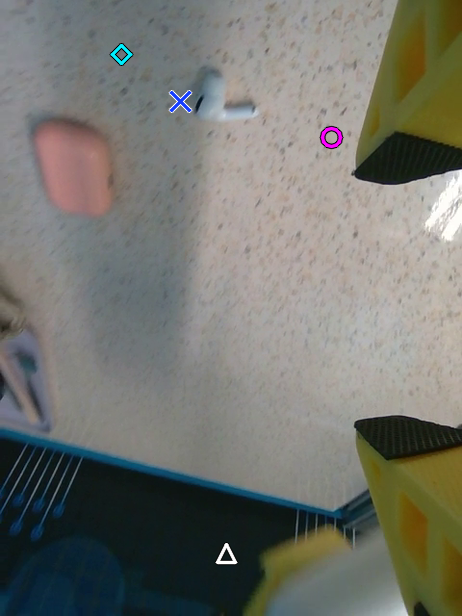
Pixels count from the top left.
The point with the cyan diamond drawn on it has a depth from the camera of 19.3 cm.
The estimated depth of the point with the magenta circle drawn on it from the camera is 20.4 cm.
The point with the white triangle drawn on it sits 66.2 cm from the camera.
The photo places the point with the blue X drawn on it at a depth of 20.5 cm.
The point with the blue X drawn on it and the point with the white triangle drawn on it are 71.5 cm apart.
